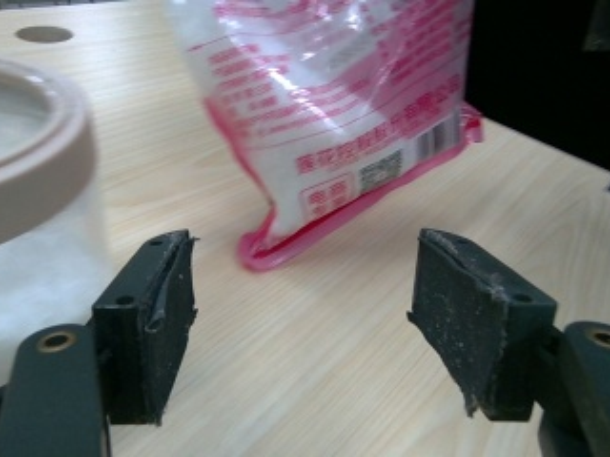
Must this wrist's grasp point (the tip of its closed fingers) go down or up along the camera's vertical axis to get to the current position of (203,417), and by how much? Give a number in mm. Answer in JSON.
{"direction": "down", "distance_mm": 60}

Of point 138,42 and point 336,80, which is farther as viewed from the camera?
point 138,42

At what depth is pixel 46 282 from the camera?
107mm

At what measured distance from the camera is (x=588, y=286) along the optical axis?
0.252 m

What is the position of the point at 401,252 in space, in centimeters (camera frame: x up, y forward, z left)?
(-1.3, 23.9, -5.4)

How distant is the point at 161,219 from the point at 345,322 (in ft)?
0.361

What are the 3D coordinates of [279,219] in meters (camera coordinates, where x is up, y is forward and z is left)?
(0.004, 0.197, 0.013)

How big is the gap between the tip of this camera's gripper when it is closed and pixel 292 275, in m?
0.095

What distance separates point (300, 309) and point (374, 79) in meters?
0.111

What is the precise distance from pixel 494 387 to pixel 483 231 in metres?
0.215

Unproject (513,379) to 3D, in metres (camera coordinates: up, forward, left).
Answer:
(-0.027, 0.075, -0.036)

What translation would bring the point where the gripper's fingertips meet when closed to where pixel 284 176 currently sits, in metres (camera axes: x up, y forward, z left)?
(0.031, 0.074, 0.010)

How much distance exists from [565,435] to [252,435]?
0.349 ft

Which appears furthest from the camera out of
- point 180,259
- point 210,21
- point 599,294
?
point 599,294

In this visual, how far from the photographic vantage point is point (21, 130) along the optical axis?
113 mm

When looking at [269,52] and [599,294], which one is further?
[599,294]

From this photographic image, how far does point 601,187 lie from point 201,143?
1.065 feet

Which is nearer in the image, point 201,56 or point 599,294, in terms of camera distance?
point 201,56

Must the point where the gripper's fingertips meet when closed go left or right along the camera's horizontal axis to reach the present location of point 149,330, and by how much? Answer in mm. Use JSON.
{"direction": "left", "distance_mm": 28}

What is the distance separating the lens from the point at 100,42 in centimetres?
38.9

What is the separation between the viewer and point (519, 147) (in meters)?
0.387

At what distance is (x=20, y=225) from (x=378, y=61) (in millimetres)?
160

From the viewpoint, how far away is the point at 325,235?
22.9cm

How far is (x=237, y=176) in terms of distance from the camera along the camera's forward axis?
0.863ft

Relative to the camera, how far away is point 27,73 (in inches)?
4.62

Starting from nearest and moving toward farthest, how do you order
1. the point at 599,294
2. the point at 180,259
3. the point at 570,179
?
the point at 180,259
the point at 599,294
the point at 570,179

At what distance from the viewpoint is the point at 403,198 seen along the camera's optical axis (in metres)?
0.282
